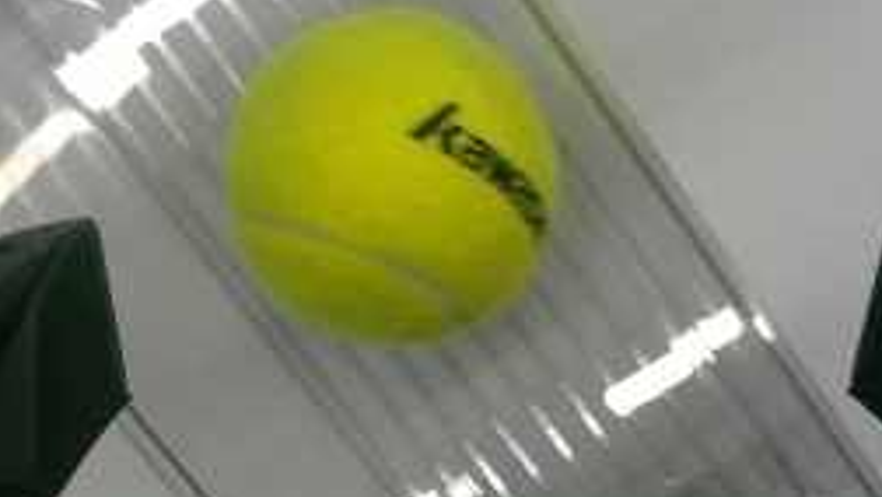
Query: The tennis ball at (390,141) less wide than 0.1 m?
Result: Yes
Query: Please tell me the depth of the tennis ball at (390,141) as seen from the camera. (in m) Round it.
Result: The range from the camera to the tennis ball at (390,141) is 0.12 m.
